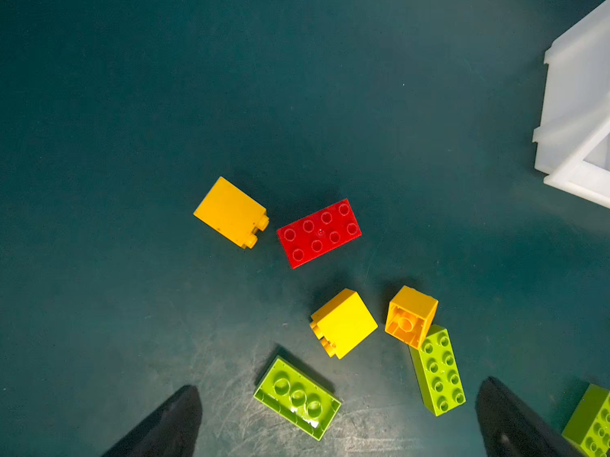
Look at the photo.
<question>left or right to line up w/ the yellow brick?</question>
<answer>left</answer>
<question>Suppose you drive the end effector forward by 8 cm. Would you still come up short of the yellow brick?</question>
<answer>Yes</answer>
